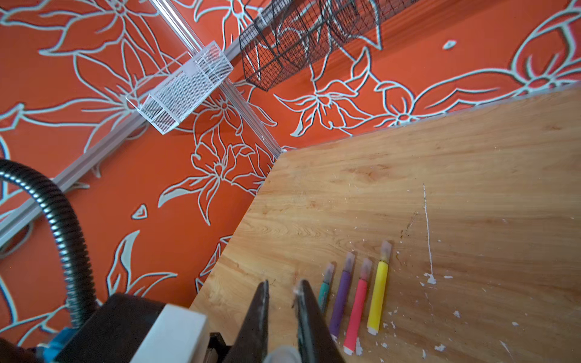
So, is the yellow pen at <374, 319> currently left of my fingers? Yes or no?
No.
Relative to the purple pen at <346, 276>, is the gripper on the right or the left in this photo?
left
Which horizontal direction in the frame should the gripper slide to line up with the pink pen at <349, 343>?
right
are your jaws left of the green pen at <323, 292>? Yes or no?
Yes.
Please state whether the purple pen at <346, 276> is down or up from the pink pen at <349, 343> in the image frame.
up
